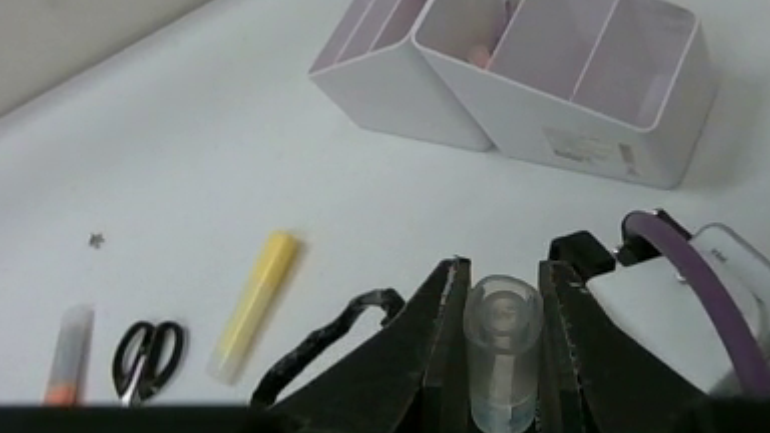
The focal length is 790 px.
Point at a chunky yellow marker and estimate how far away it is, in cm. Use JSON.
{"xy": [275, 261], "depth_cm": 59.8}
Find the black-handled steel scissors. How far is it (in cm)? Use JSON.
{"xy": [141, 365], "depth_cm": 60.6}
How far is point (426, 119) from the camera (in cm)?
58.1
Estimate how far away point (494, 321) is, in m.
0.13
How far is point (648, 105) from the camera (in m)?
0.51
